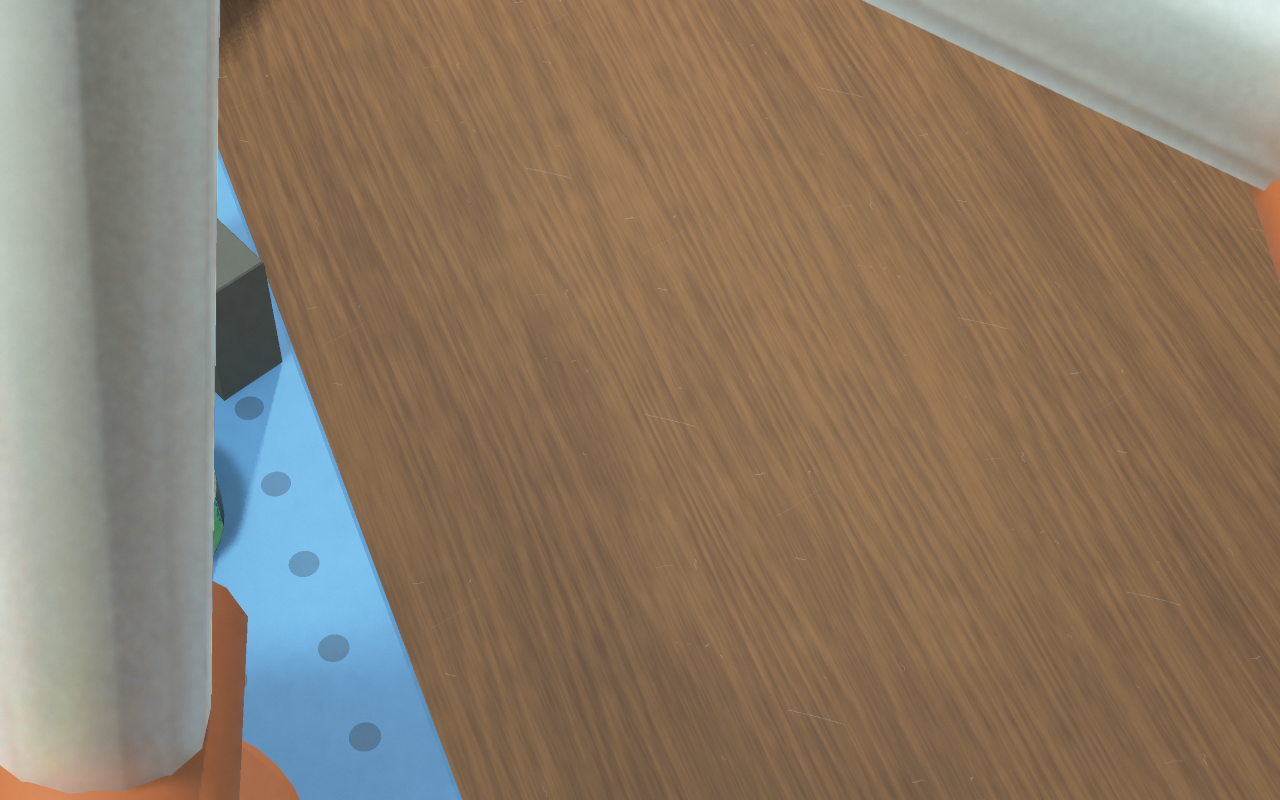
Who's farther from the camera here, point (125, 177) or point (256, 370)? point (256, 370)
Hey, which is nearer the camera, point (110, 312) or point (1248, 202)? point (110, 312)
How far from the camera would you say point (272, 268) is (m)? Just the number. 1.82
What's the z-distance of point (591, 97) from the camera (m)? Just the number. 1.95
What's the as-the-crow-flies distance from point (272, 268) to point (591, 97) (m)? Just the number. 0.35
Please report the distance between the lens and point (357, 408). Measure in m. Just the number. 1.73
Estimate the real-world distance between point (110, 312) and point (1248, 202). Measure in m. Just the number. 1.57
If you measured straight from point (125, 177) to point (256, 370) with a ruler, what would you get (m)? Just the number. 0.55
